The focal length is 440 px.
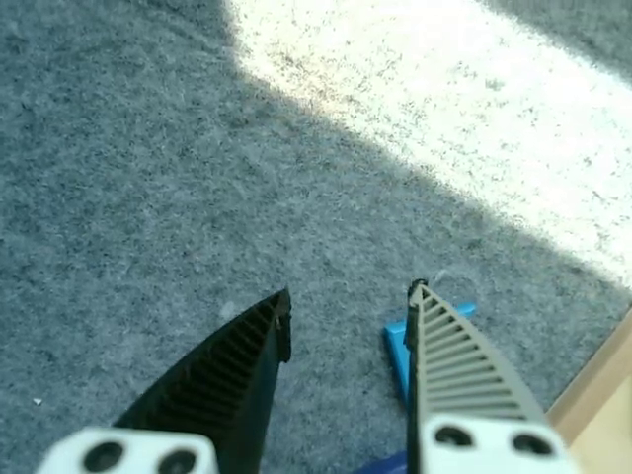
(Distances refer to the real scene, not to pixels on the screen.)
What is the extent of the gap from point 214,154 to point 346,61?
0.061m

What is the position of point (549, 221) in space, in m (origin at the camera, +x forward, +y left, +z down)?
(0.176, -0.092, -0.006)

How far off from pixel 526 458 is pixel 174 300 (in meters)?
0.128

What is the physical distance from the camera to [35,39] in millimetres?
161

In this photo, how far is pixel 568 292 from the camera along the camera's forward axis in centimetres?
17.7

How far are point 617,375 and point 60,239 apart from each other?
214 mm

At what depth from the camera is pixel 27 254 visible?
0.161 m

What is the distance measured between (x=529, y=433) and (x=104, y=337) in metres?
0.143

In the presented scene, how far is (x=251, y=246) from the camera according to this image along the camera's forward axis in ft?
0.547

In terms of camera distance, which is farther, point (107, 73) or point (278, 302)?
point (107, 73)

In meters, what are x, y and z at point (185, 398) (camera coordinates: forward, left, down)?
(0.086, 0.025, 0.031)

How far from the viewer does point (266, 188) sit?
0.167 m

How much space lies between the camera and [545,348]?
17.6 centimetres

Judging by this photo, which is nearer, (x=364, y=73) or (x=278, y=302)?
(x=278, y=302)

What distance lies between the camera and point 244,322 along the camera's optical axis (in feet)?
0.371

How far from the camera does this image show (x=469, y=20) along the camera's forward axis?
0.174 metres

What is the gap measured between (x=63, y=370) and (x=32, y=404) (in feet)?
0.053

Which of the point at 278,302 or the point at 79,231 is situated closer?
the point at 278,302

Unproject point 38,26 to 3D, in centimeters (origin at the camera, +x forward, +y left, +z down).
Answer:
(16.1, 10.0, -7.6)

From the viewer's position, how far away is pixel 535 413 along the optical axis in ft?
0.262
